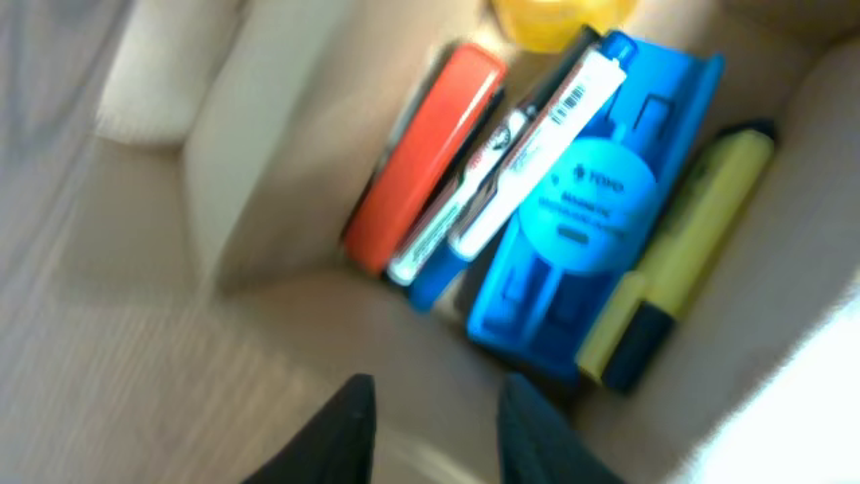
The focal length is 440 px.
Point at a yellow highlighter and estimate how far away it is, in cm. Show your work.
Pixel: (685, 242)
Edges: (598, 385), (754, 127)
Span in pixels = √((754 - 598)² + (385 - 127)²) = 301 px
Physical span ≈ 11.1 cm
Distance = focal length · physical span / span in pixels = 440 · 11.1 / 301 = 16.2 cm
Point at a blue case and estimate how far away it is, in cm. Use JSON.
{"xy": [590, 214], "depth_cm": 17.4}
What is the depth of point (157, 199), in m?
0.26
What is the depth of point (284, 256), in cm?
16.2
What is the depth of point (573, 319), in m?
0.19
